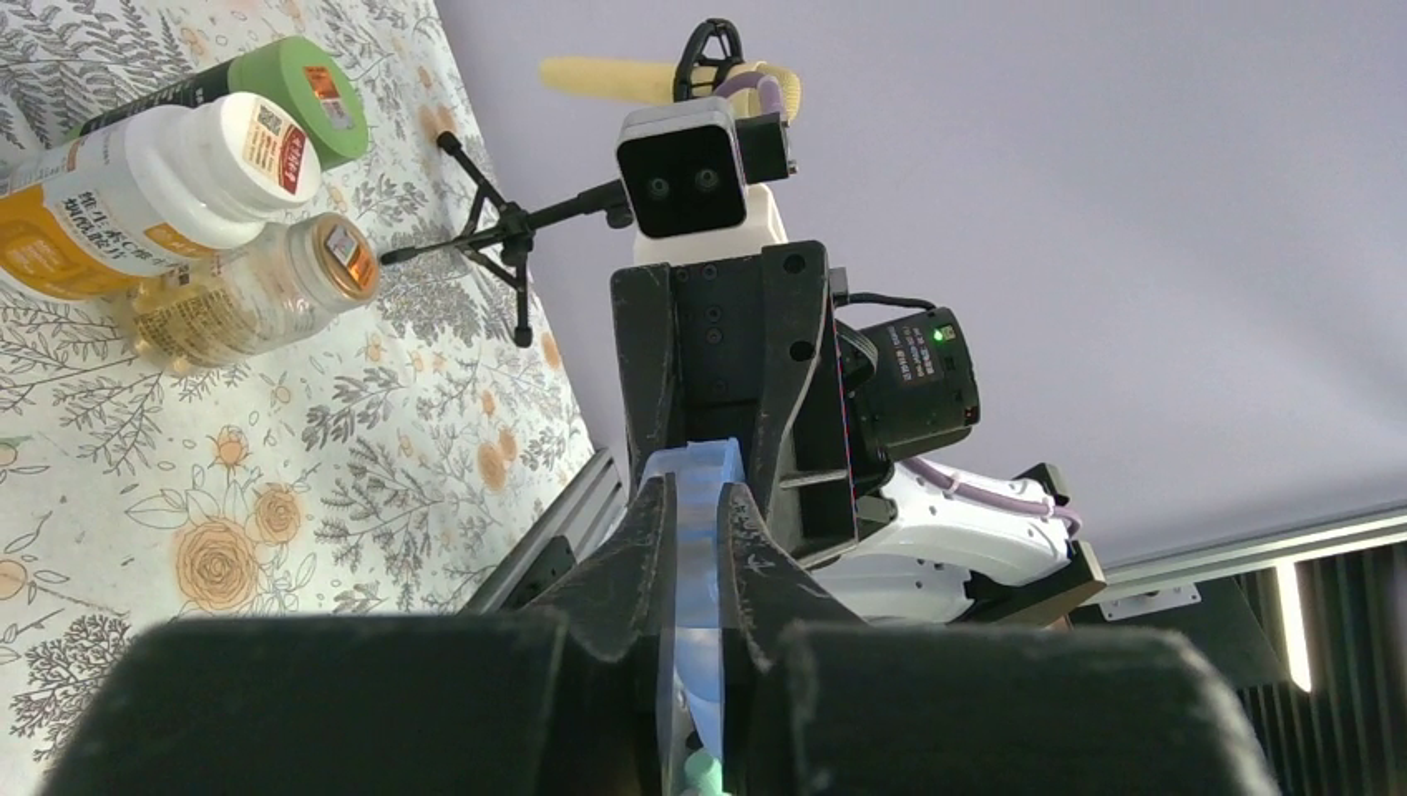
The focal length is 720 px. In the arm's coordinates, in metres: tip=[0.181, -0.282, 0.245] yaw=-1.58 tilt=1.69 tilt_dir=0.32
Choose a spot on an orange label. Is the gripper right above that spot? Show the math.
Orange label: at (45, 261)
Where the gripper would land: left of the picture
Offset right in the picture ~ -0.086 m, after correcting for the viewing angle (in raw pixels, the point is right of the landing spot)
Offset up in the picture ~ 0.117 m
Picture right, in the arm's axes = (cos(yaw), sin(yaw)) = (cos(-1.58), sin(-1.58)) = (-0.009, -1.000)
Picture up, in the arm's axes = (-sin(yaw), cos(yaw)) = (1.000, -0.009)
Move = offset right * picture right + offset up * picture up = -0.086 * (-0.009, -1.000) + 0.117 * (1.000, -0.009) = (0.118, 0.085) m
New position = tip + move = (0.181, -0.282) + (0.118, 0.085) = (0.299, -0.197) m
Length of the move = sqrt(0.118**2 + 0.085**2) = 0.145 m
Lined up (within 0.02 m)? 0.145 >= 0.02, so no
